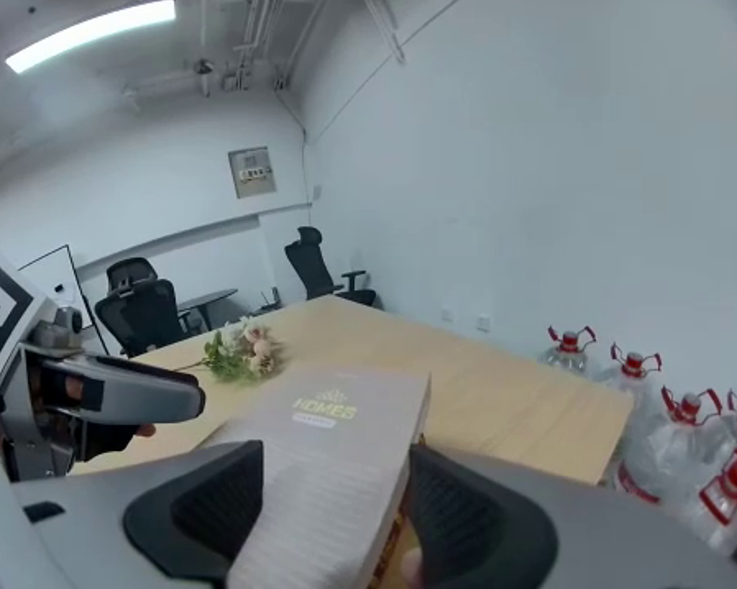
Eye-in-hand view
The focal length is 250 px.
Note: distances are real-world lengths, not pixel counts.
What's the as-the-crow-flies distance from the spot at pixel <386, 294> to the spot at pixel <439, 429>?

Close to 193 centimetres.

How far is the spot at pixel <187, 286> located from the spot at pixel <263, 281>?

Approximately 87 centimetres.

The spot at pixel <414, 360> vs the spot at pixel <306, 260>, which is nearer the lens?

The spot at pixel <414, 360> is the nearer one.

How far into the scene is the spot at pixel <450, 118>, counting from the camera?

118 centimetres or so.

